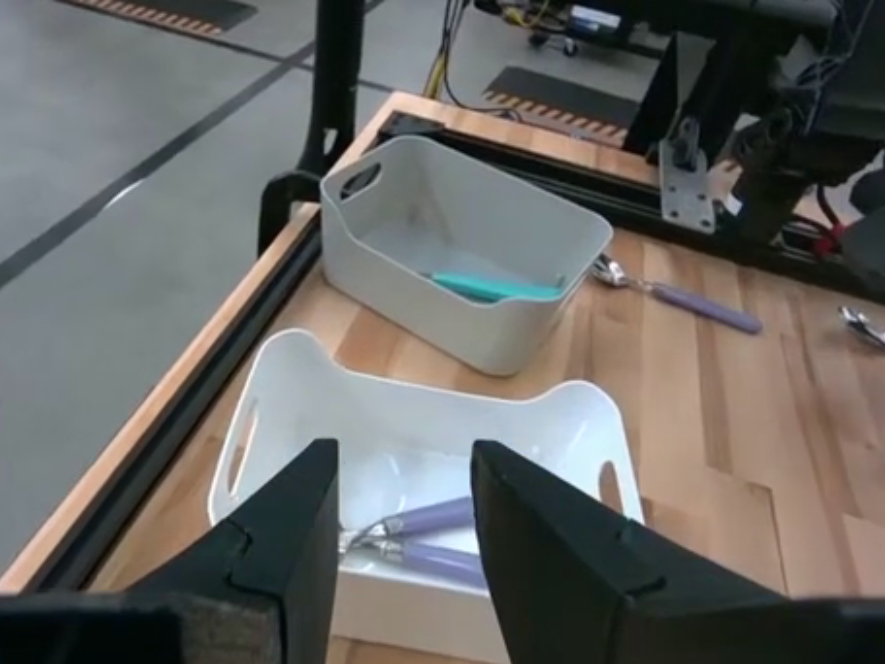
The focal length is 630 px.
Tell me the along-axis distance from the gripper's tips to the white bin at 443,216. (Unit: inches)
17.4
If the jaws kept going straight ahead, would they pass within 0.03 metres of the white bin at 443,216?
No
